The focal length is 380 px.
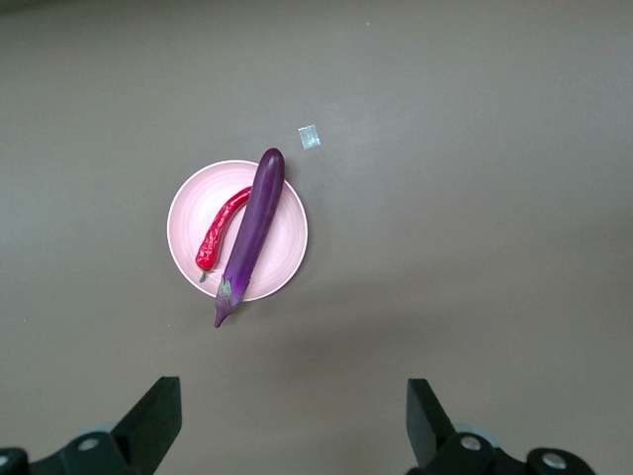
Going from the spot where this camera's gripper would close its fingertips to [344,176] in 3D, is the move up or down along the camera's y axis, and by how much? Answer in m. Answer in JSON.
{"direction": "up", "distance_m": 0.155}

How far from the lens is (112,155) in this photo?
55.5 cm

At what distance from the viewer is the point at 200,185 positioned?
539 millimetres

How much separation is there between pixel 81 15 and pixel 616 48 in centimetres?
74.3

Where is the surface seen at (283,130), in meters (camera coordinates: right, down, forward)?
(-0.052, -0.159, 0.545)

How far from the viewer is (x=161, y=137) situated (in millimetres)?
551

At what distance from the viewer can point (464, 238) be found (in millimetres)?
550

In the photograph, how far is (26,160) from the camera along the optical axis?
0.560 m

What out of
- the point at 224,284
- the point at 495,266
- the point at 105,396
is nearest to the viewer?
the point at 224,284

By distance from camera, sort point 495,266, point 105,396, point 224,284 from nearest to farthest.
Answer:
point 224,284, point 495,266, point 105,396

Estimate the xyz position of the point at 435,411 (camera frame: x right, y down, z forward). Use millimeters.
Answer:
(37, 54, 122)

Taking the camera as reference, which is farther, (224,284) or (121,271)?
(121,271)

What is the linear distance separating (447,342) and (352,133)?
0.336 metres

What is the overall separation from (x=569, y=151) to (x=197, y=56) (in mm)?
541

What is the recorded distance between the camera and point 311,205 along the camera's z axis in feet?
1.819

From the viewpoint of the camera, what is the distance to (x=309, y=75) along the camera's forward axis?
21.09 inches

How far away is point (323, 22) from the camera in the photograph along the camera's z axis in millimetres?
528

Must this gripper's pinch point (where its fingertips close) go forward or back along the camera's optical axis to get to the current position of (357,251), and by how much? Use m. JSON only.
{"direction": "forward", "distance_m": 0.394}

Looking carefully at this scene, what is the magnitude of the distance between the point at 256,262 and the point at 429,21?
0.414m

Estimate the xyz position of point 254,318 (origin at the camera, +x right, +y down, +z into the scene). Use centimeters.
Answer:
(-9.7, 11.4, 57.3)

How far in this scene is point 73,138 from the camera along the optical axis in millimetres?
554

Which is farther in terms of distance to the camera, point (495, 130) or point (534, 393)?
point (534, 393)

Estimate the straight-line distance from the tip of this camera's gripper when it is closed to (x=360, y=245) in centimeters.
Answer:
40.3

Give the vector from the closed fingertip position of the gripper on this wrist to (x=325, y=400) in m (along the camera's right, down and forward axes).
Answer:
(0.020, 0.179, 0.417)

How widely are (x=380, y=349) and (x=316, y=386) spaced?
4.38 inches

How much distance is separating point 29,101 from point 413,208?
578 mm
